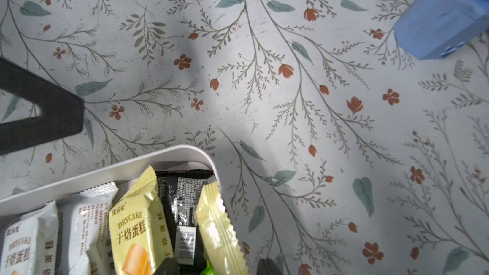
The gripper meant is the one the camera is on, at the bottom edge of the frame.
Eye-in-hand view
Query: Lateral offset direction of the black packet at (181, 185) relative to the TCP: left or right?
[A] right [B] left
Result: [B] left
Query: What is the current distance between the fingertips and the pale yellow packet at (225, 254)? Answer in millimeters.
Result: 6 mm
